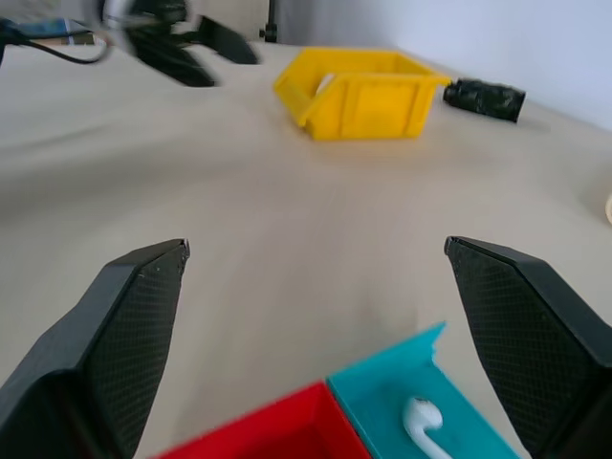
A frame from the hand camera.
<question>Where along the depth axis is the spot at (431, 420), counting from the camera? Reply in plain English.</question>
<answer>About 170mm.</answer>
<question>How far would I have to move to get from the spot at (385, 413) to the spot at (248, 419) in a straight line? Reply in plain English.</question>
<answer>My estimate is 73mm.</answer>
<question>nearer the camera? the spot at (385, 413) or the spot at (359, 274)
Reply in plain English.</question>
<answer>The spot at (385, 413) is in front.</answer>
